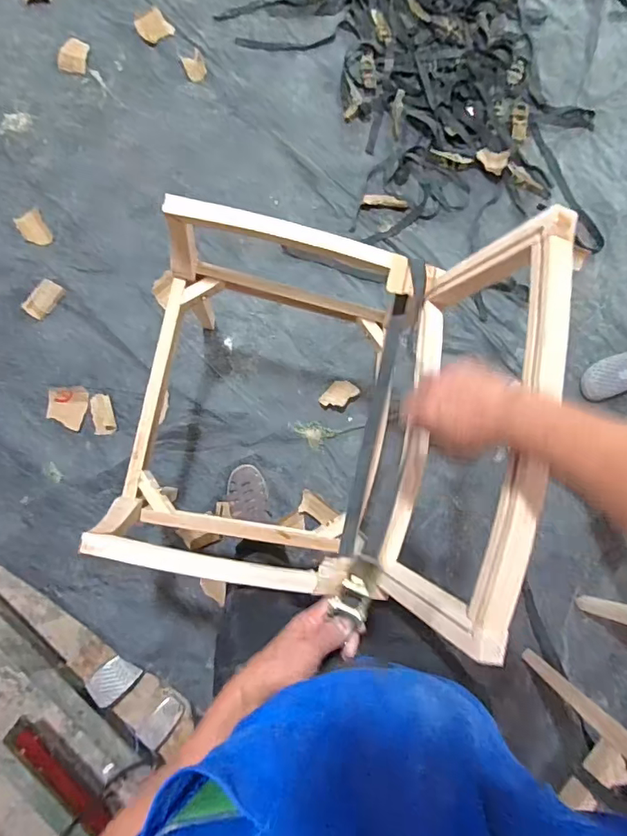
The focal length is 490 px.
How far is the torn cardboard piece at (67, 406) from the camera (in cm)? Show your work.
Opposite edges: (75, 387), (75, 432)
True size: about 12.5 cm
Size in the image = 432 - 387 = 45 px
Depth = focal length * true size / size in the image = 490 * 12.5 / 45 = 136.1 cm
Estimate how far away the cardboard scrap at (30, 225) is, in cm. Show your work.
Opposite edges: (25, 212), (45, 246)
True size: about 11.0 cm
Size in the image = sqrt((45 - 25)^2 + (246 - 212)^2) = 39 px
Depth = focal length * true size / size in the image = 490 * 11.0 / 39 = 138.2 cm
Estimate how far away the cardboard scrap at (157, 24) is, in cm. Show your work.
Opposite edges: (139, 36), (166, 19)
True size: about 9.4 cm
Size in the image = sqrt((166 - 139)^2 + (36 - 19)^2) = 32 px
Depth = focal length * true size / size in the image = 490 * 9.4 / 32 = 143.9 cm
